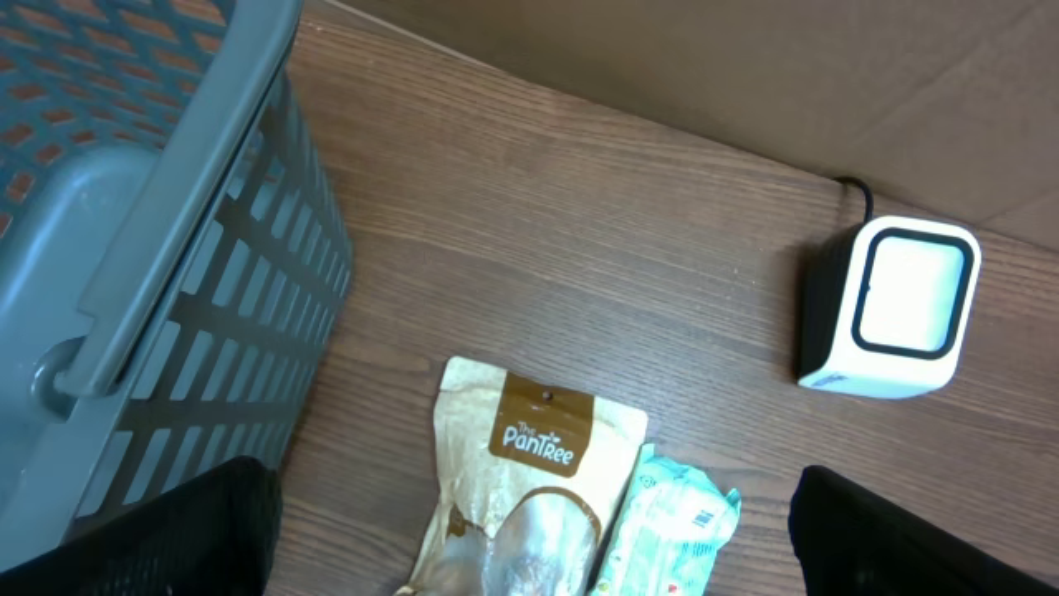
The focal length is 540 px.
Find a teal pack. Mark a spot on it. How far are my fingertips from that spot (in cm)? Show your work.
Where the fingertips would meet: pixel (525, 490), depth ≈ 9.5 cm
Teal pack: pixel (679, 519), depth ≈ 37.3 cm
Ahead = object depth - fingertip depth = 37.3 - 9.5 = 27.8 cm
Right of the fingertips ≈ 10.4 cm
Down from the fingertips ≈ 11.9 cm
Straight-line distance = √(ahead² + right² + down²) = √(27.8² + 10.4² + 11.9²) = 32.0 cm
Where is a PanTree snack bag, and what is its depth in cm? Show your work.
Pixel: (538, 441)
Edges: (438, 478), (609, 523)
Size in the image = √((609 - 438)² + (523 - 478)²) = 177 px
True size ≈ 12.3 cm
Depth = focal length × true size / size in the image = 540 × 12.3 / 177 = 37.5 cm
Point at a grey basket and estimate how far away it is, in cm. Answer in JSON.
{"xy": [177, 250], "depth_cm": 14.9}
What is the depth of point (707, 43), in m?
0.38
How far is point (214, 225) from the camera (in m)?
0.19
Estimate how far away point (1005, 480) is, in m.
0.41
